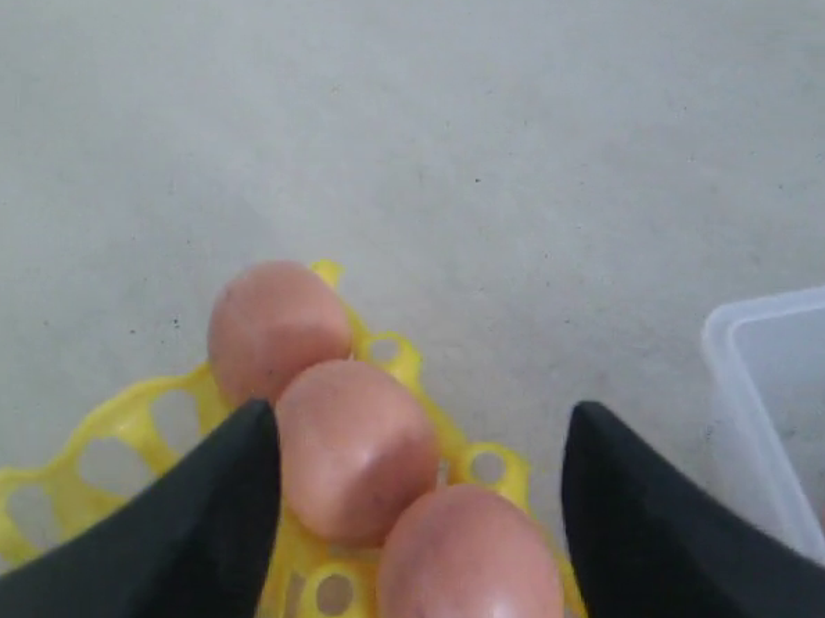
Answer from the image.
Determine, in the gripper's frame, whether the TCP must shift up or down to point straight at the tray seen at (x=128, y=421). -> down
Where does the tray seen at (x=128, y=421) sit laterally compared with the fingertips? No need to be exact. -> left 10cm
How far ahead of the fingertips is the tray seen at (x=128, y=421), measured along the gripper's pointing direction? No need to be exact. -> roughly 9cm
